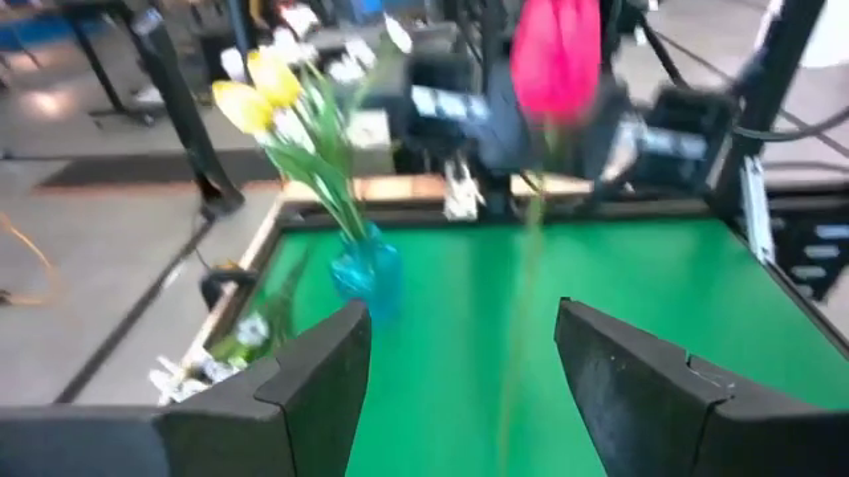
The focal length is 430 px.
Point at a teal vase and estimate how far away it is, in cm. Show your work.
Pixel: (366, 264)
Edge pixels: (336, 291), (400, 261)
Size in pixels = √((400 - 336)² + (291 - 261)²) = 71 px
True size ≈ 8.5 cm
Distance from the camera = focal length · true size / size in pixels = 430 · 8.5 / 71 = 51.5 cm
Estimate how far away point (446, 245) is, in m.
0.668
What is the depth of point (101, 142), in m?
3.320
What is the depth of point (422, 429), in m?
0.433
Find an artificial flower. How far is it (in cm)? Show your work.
Pixel: (243, 105)
Edge pixels: (228, 118), (256, 90)
Size in pixels = √((256 - 228)² + (118 - 90)²) = 40 px
True size ≈ 3.2 cm
Distance from the camera = focal length · true size / size in pixels = 430 · 3.2 / 40 = 34.4 cm
